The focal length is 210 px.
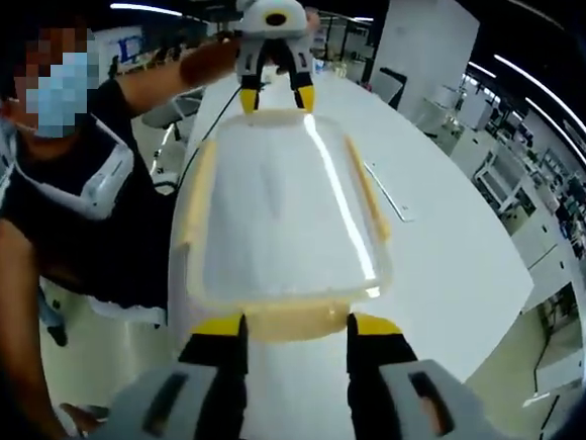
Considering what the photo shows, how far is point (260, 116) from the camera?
0.219m

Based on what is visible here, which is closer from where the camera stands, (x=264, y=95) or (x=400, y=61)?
(x=264, y=95)

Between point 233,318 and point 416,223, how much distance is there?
57.0cm

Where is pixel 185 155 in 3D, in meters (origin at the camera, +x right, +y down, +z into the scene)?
(-0.351, -0.213, 0.610)

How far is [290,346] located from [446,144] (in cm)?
424.8

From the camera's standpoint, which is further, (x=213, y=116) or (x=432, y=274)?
(x=213, y=116)

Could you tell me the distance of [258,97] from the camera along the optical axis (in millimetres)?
228

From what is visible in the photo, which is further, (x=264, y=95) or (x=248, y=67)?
(x=264, y=95)

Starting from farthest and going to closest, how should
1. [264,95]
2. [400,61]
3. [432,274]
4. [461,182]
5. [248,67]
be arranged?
[400,61], [264,95], [461,182], [432,274], [248,67]

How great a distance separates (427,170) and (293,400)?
2.870 ft

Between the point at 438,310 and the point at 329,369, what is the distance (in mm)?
282

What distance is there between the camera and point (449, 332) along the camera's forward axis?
0.328 m

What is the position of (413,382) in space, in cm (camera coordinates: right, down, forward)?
(3.8, 5.2, 4.4)

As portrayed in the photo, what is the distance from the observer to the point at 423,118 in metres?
2.513

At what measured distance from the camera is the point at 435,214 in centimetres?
55.8

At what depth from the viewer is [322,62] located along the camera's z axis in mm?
1557

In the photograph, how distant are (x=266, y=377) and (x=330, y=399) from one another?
4.48 inches

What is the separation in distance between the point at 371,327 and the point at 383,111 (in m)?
1.350

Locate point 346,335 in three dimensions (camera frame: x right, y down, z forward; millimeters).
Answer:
(94, 203, 329)

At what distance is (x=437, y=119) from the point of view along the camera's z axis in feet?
8.283

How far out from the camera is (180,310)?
0.323m

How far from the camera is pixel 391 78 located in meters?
1.496

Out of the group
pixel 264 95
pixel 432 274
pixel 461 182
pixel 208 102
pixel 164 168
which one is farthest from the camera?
pixel 164 168
